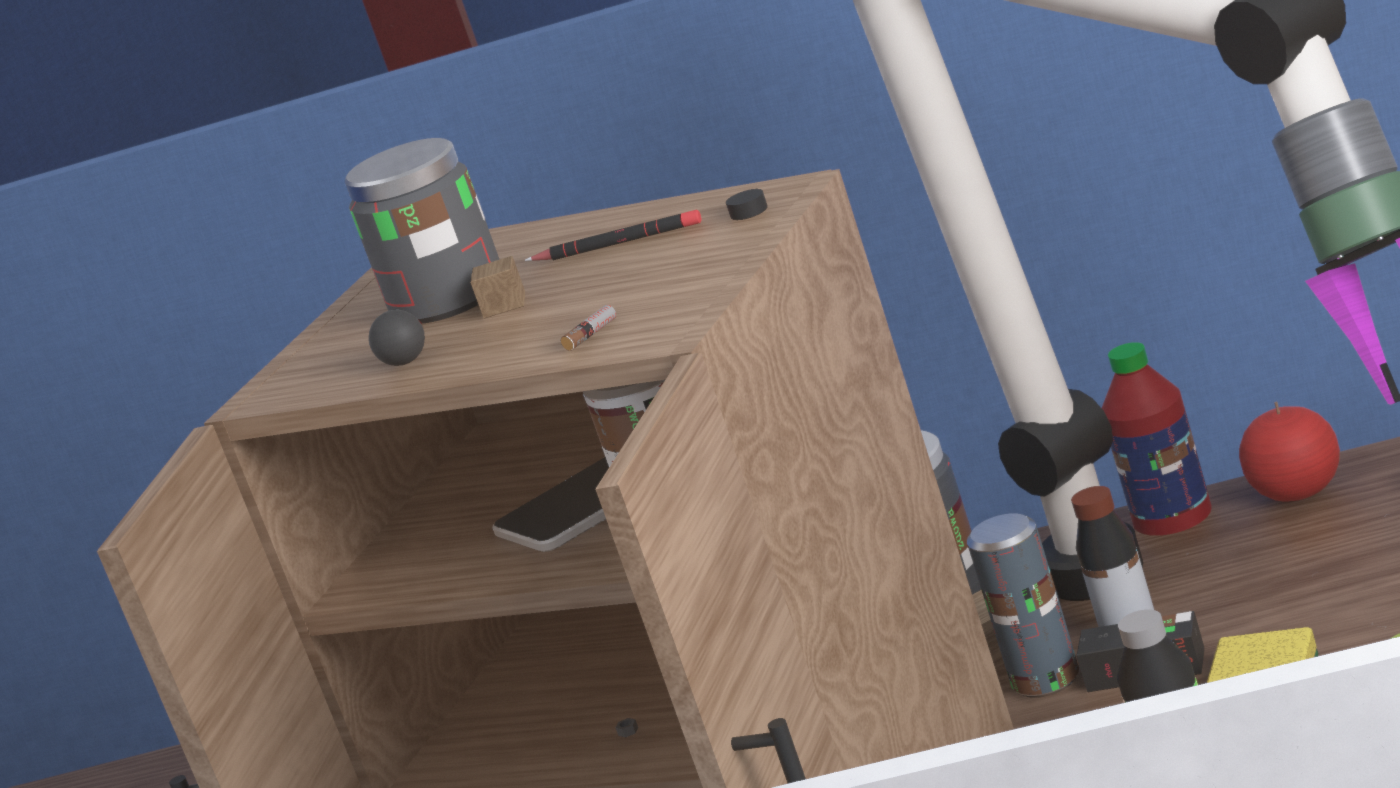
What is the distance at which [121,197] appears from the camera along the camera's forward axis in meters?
2.74

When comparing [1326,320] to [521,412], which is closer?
[521,412]

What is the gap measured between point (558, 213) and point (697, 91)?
0.584 feet

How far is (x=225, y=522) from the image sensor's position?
1.89 meters

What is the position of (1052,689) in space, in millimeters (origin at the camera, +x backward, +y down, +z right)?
(-2180, 222, 264)

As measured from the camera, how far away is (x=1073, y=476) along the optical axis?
227.9cm

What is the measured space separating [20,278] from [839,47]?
815mm

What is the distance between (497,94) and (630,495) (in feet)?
3.71

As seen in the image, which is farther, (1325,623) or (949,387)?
(949,387)

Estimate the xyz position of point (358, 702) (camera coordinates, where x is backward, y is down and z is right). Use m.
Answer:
(-1.994, 0.212, -0.234)

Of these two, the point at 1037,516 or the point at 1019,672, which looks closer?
the point at 1019,672

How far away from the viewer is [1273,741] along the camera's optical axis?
1.56 meters

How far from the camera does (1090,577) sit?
218.2 cm

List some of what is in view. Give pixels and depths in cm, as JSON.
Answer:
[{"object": "nut", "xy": [626, 727], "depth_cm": 197.3}, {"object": "pen", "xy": [619, 236], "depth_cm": 196.9}]

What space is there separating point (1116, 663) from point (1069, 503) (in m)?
0.17

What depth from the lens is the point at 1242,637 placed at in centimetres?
212.6

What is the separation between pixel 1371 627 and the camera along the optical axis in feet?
6.99

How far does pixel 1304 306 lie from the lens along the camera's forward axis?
2702 millimetres
